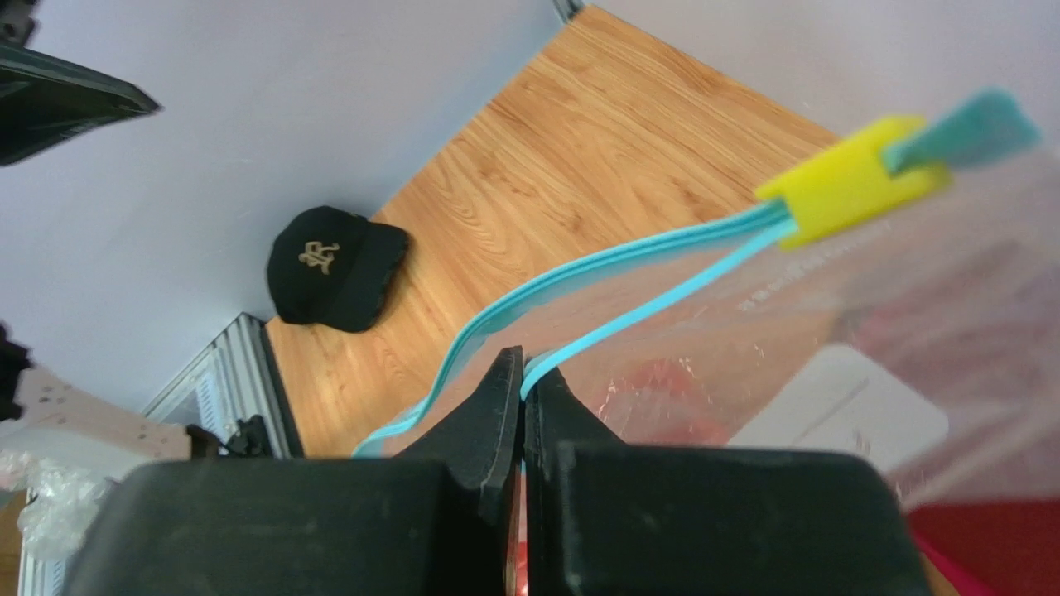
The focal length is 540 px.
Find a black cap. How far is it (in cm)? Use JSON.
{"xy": [336, 255], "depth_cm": 74.1}
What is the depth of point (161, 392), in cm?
92.5
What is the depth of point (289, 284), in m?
0.740
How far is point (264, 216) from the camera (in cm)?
80.6
